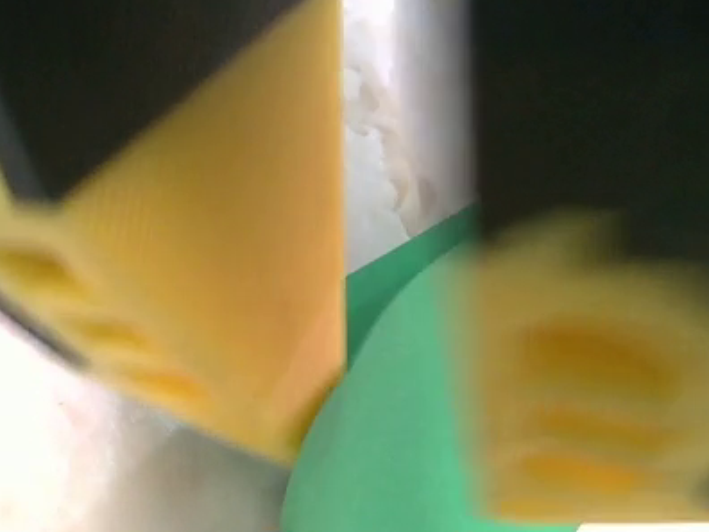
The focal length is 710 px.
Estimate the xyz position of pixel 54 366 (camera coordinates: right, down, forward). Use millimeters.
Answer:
(-65, 22, 146)

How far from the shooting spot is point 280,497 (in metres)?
0.17

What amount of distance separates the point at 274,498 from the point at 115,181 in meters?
0.13

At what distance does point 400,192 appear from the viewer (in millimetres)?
227

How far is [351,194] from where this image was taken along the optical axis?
216 millimetres

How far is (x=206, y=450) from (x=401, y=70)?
0.497 ft

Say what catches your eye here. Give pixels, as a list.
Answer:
- green paper (403, 482)

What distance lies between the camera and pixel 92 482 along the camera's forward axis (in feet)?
0.46

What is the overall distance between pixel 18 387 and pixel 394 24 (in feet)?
0.60

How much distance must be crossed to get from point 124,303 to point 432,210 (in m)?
0.18

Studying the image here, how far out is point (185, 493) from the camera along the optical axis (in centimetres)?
15.2

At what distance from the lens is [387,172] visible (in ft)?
0.74

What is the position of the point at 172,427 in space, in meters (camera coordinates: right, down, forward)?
(-0.041, 0.037, 0.156)

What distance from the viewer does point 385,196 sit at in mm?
223

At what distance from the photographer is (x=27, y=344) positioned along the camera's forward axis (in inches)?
5.70
